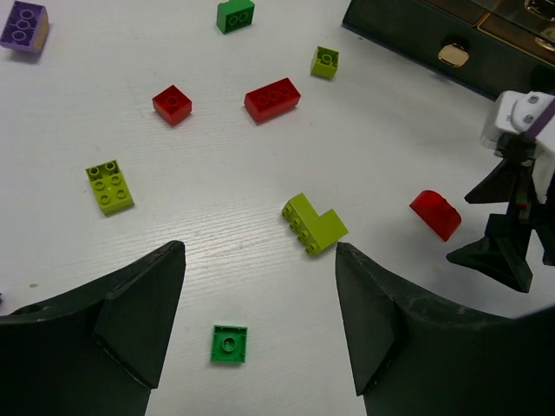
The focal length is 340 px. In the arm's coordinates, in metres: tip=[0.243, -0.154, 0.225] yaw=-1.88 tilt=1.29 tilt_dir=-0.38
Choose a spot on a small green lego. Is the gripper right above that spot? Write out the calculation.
Small green lego: pixel (107, 179)
Going straight down, the gripper lands at: (217, 308)
Gap right in the image ~ -0.121 m
Gap up in the image ~ 0.120 m
Image right, in the arm's axes = (cos(yaw), sin(yaw)) = (cos(-1.88), sin(-1.88)) = (-0.304, -0.953)
Image up, in the arm's axes = (-sin(yaw), cos(yaw)) = (0.953, -0.304)
Move = gap right * image right + gap up * image up = -0.121 * (-0.304, -0.953) + 0.120 * (0.953, -0.304) = (0.151, 0.079) m
New position = tip + move = (0.243, -0.154) + (0.151, 0.079) = (0.394, -0.075) m
Length of the move = sqrt(0.151**2 + 0.079**2) = 0.170 m
Lined up (within 0.02 m)? 0.170 >= 0.02, so no
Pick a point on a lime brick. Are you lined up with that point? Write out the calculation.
Lime brick: pixel (326, 58)
Going straight down, the gripper lands at: (217, 308)
Gap right in the image ~ 0.124 m
Gap up in the image ~ 0.332 m
Image right, in the arm's axes = (cos(yaw), sin(yaw)) = (cos(-1.88), sin(-1.88)) = (-0.304, -0.953)
Image up, in the arm's axes = (-sin(yaw), cos(yaw)) = (0.953, -0.304)
Move = gap right * image right + gap up * image up = 0.124 * (-0.304, -0.953) + 0.332 * (0.953, -0.304) = (0.279, -0.219) m
New position = tip + move = (0.243, -0.154) + (0.279, -0.219) = (0.522, -0.373) m
Length of the move = sqrt(0.279**2 + (-0.219)**2) = 0.355 m
Lined up (within 0.02 m)? 0.355 >= 0.02, so no
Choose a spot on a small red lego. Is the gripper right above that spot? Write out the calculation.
Small red lego: pixel (172, 104)
Going straight down, the gripper lands at: (217, 308)
Gap right in the image ~ -0.068 m
Gap up in the image ~ 0.224 m
Image right, in the arm's axes = (cos(yaw), sin(yaw)) = (cos(-1.88), sin(-1.88)) = (-0.304, -0.953)
Image up, in the arm's axes = (-sin(yaw), cos(yaw)) = (0.953, -0.304)
Move = gap right * image right + gap up * image up = -0.068 * (-0.304, -0.953) + 0.224 * (0.953, -0.304) = (0.234, -0.003) m
New position = tip + move = (0.243, -0.154) + (0.234, -0.003) = (0.477, -0.157) m
Length of the move = sqrt(0.234**2 + (-0.003)**2) = 0.234 m
Lined up (within 0.02 m)? 0.234 >= 0.02, so no
